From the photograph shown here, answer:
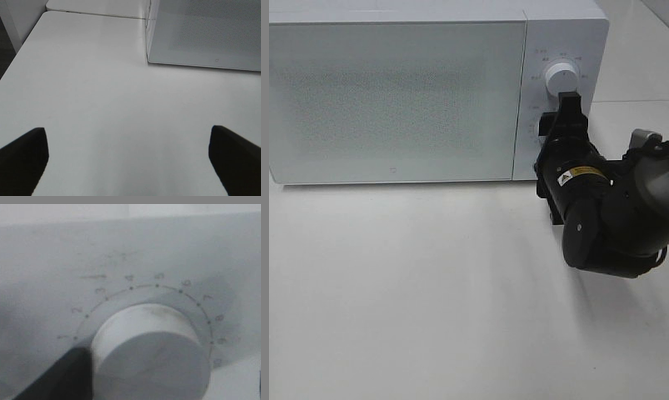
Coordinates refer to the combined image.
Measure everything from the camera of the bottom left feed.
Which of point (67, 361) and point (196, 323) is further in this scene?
point (196, 323)

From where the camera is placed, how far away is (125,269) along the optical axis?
0.375 feet

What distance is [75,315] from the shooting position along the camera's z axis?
0.12 metres

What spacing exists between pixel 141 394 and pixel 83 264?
4.3 cm

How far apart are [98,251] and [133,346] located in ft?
0.10

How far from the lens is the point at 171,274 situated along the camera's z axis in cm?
11.7

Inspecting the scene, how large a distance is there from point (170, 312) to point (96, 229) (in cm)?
3.5

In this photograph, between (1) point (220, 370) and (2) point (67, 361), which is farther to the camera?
(1) point (220, 370)

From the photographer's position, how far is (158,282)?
0.386 feet

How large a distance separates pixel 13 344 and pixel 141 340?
41 mm

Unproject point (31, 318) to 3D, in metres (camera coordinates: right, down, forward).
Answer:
(-0.030, 0.005, 0.117)

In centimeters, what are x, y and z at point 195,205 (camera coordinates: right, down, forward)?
(2.2, -3.3, 12.3)

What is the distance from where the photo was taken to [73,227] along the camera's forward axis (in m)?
0.11

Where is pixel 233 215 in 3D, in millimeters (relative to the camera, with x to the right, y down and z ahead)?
(33, -27, 113)

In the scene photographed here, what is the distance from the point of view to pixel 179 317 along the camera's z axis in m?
0.12

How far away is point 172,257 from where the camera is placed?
0.377 feet

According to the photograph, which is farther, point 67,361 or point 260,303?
point 260,303

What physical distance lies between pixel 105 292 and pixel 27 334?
0.03m

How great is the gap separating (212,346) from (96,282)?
0.05 meters

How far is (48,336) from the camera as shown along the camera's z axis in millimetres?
120

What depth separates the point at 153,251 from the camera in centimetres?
11.3
